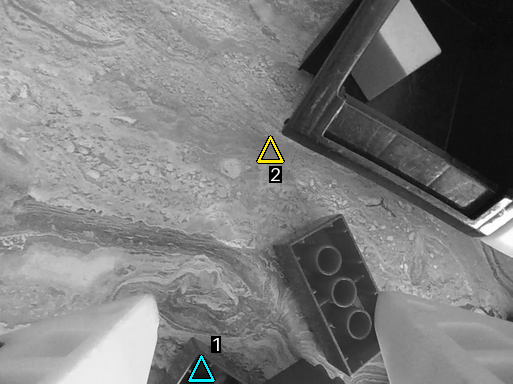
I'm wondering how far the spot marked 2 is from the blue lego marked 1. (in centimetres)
approximately 10.6 cm

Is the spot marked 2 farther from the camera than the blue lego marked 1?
yep

